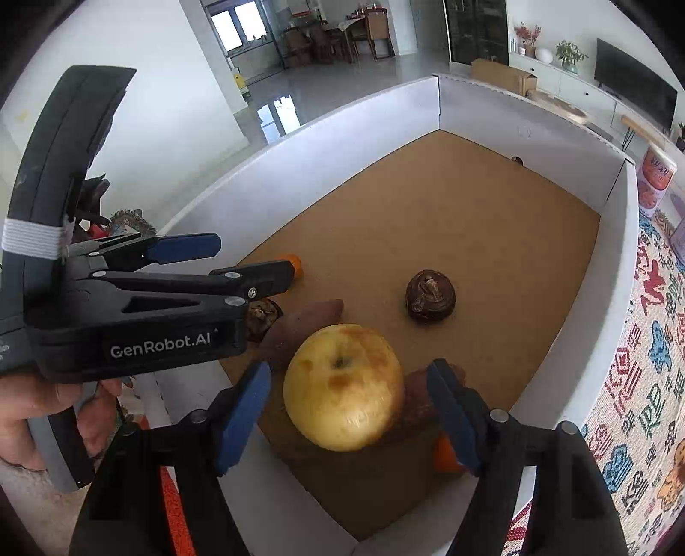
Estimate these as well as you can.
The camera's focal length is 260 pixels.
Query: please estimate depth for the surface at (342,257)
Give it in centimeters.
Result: 25.3
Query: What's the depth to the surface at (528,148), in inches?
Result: 9.8
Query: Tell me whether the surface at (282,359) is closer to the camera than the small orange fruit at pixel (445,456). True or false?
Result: False
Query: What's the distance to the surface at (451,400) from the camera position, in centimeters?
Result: 8.0
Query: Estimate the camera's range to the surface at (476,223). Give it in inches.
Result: 9.5
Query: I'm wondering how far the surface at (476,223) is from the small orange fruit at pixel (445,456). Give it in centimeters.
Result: 21.8
